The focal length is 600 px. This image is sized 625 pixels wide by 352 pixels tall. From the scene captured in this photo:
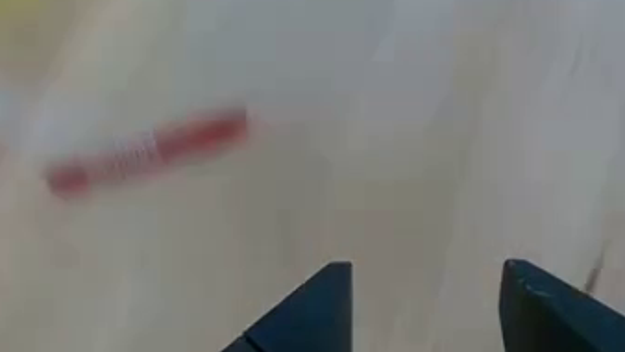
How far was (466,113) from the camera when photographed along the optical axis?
21.2 centimetres

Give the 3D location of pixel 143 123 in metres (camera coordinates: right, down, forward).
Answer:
(-0.069, -0.022, 0.256)

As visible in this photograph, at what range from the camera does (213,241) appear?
0.224 metres

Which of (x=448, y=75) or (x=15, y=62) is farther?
(x=15, y=62)

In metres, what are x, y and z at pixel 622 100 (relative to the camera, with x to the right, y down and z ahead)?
(0.106, -0.026, 0.196)

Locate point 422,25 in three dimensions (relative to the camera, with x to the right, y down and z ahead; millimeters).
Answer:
(43, -59, 232)

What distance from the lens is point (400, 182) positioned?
21.0cm

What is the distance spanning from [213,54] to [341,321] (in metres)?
0.182

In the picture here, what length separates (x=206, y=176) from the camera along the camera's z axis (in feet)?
0.775

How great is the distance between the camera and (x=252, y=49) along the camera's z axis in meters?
0.253

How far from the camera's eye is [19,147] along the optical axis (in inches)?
10.72

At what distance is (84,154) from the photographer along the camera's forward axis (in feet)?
0.851

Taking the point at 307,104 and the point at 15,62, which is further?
the point at 15,62

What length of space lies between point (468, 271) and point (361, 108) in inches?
2.91

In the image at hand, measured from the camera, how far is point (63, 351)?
0.743 feet

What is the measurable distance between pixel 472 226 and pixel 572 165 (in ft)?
0.129

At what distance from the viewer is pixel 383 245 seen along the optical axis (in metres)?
0.203

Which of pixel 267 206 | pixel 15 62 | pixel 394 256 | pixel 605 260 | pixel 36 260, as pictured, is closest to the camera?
pixel 605 260

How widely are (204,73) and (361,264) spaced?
10.9cm

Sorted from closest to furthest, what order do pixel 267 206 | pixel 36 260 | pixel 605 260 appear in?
pixel 605 260 < pixel 267 206 < pixel 36 260

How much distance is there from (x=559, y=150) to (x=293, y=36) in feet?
0.381

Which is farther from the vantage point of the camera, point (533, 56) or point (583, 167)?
point (533, 56)

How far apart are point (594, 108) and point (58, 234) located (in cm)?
20.9
